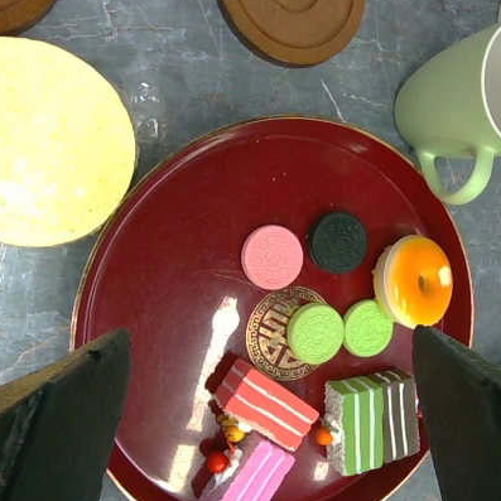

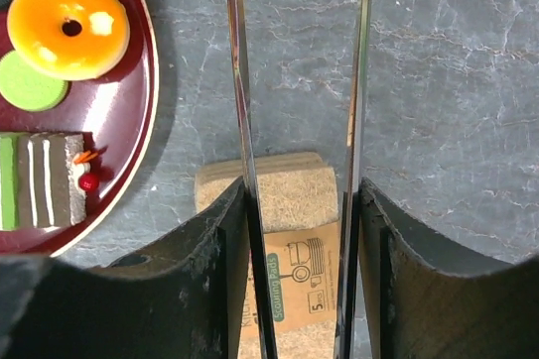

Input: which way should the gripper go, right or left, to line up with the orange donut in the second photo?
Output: Left
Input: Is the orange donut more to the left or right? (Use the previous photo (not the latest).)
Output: Right
